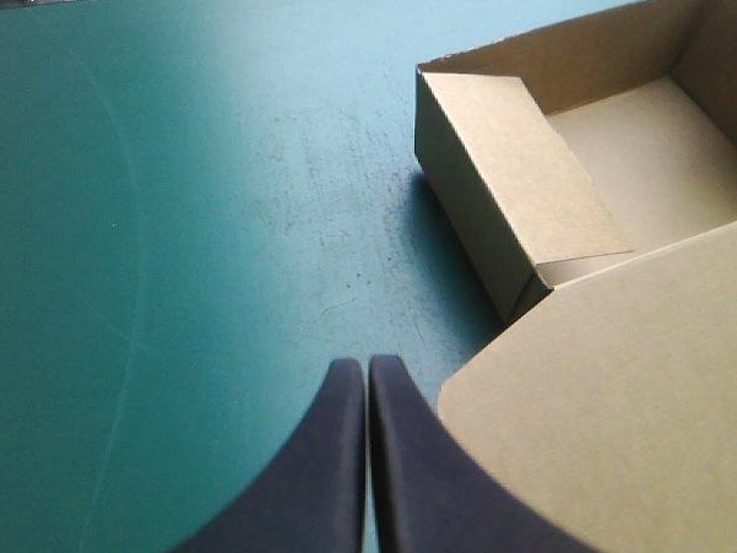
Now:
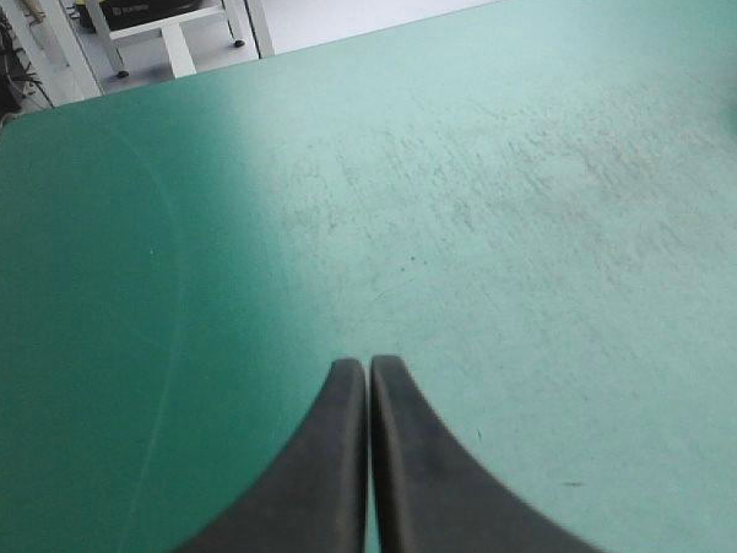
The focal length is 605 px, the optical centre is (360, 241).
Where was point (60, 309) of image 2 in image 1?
[24, 277]
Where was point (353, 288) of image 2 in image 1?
[301, 299]
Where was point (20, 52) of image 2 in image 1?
out of view
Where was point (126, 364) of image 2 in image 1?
[89, 349]
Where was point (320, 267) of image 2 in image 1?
[274, 271]
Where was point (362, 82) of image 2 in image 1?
[337, 43]
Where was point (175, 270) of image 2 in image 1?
[137, 250]
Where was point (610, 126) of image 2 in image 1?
hidden
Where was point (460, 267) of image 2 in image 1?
[398, 292]
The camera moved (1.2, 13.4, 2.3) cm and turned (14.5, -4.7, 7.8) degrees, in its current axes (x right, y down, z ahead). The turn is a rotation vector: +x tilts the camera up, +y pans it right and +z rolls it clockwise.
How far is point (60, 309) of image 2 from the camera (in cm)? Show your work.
Same point in image 1: (24, 277)
Lens distortion: small
Corrected for the turn = (24, 277) rotated by (-14.5, 4.7, -7.8) degrees = (88, 475)
Shift in y = 475 − 309 = 166 px
Pixels from centre = 475 − 241 = 234 px
Depth = (focal length × move down − pixels from centre × move ahead) ÷ shift = (605 × 13.4 − 234 × 2.3) ÷ 166 = (8107 − 538.2) ÷ 166 = 7568.8 ÷ 166 = 45.6 cm
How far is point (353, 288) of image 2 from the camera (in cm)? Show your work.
Same point in image 1: (301, 299)
Lens distortion: small
Corrected for the turn = (301, 299) rotated by (-14.5, 4.7, -7.8) degrees = (369, 465)
Shift in y = 465 − 288 = 177 px
Pixels from centre = 465 − 241 = 224 px
Depth = (focal length × move down − pixels from centre × move ahead) ÷ shift = (605 × 13.4 − 224 × 2.3) ÷ 177 = (8107 − 515.2) ÷ 177 = 7591.8 ÷ 177 = 42.9 cm
